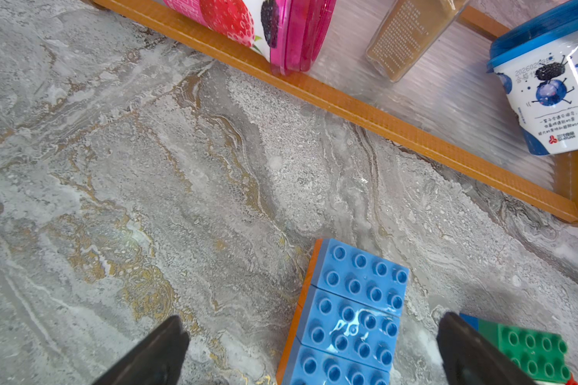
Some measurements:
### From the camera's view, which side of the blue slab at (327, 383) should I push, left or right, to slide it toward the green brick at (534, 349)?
left

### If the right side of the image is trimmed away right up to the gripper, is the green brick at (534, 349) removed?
yes

